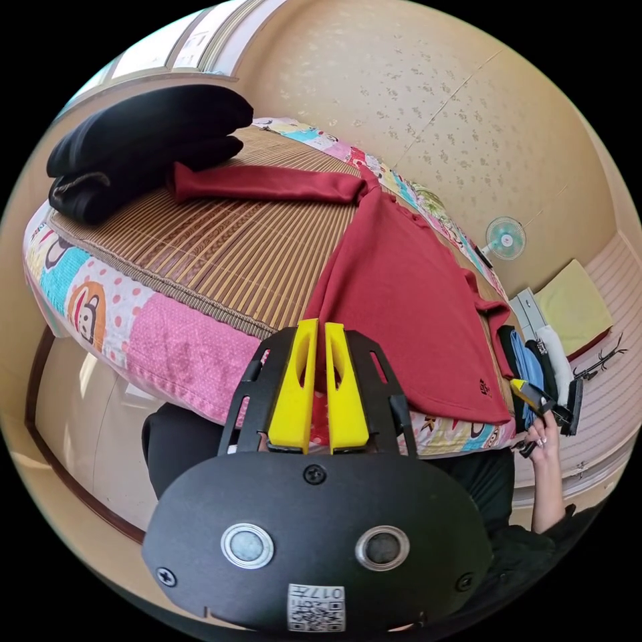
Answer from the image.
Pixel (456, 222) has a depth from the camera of 57.6in.
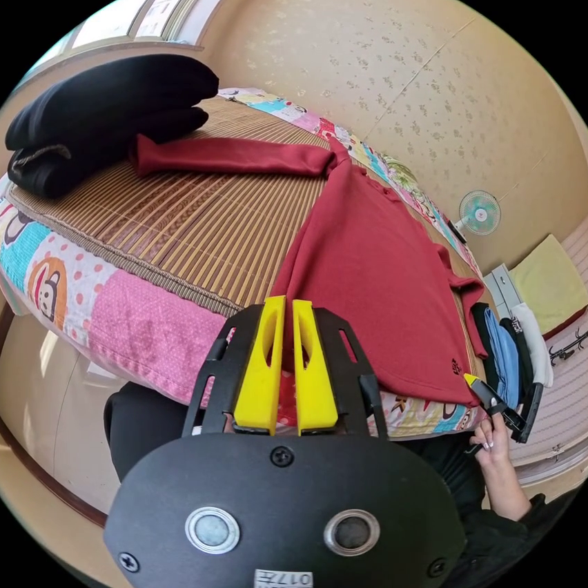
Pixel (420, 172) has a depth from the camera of 54.5in.
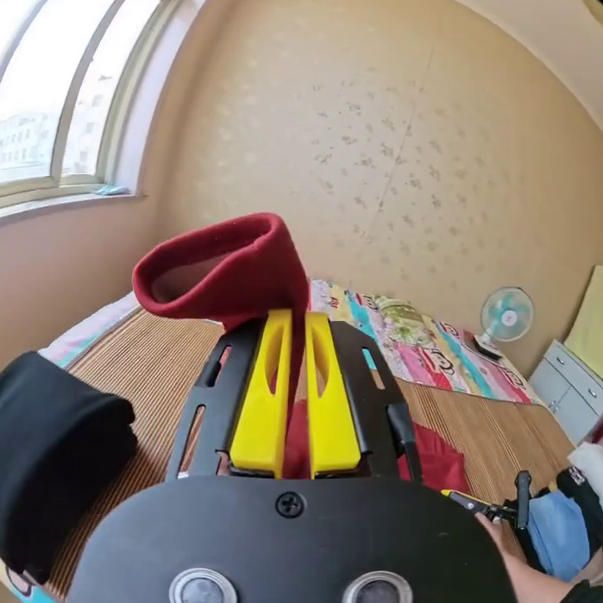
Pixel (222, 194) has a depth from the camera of 63.3in.
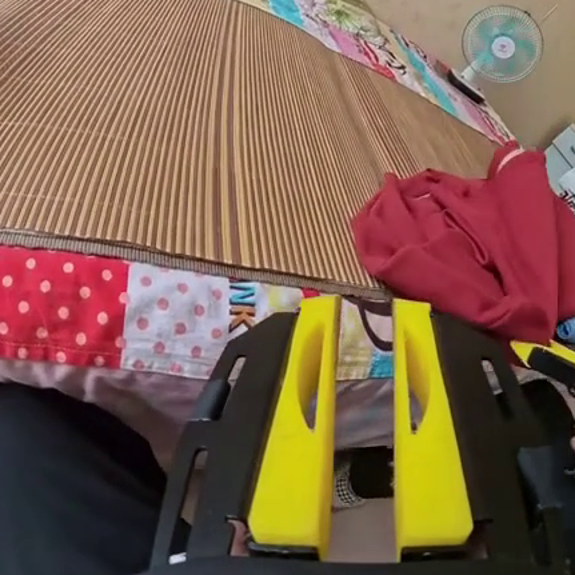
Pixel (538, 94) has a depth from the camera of 78.6in.
